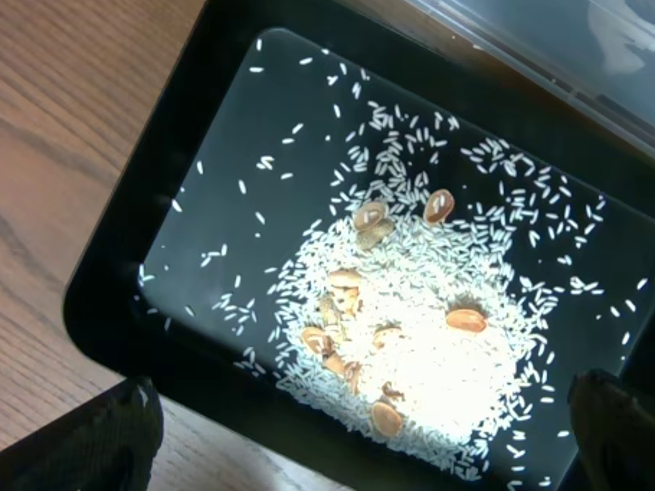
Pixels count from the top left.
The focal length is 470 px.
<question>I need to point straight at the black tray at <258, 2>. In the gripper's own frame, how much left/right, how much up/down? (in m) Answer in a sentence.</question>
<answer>The alignment correction needed for the black tray at <258, 2> in the tool frame is 0.048 m to the left and 0.073 m up.</answer>
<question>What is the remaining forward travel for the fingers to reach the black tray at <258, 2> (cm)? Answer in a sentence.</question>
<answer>The fingertips would come level with the black tray at <258, 2> after a forward move of 17.4 cm.</answer>
